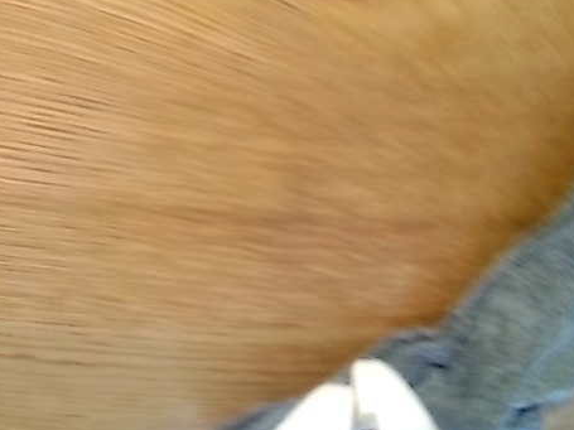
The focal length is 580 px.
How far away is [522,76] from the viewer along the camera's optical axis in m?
0.19

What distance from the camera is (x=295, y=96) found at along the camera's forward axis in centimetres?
17.3

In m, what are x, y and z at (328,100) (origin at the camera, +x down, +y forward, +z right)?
(-0.036, 0.177, 0.013)

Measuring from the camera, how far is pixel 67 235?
164mm

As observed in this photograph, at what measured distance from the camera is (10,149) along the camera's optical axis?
0.505 feet

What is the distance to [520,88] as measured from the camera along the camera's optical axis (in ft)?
0.63

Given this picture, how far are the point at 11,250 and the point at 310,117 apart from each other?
0.336 feet

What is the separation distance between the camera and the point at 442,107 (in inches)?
7.40

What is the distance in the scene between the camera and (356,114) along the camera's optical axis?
181mm

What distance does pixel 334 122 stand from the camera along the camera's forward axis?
0.590ft

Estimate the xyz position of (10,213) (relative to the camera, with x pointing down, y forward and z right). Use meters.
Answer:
(0.001, 0.158, -0.084)

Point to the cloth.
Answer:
(546, 310)
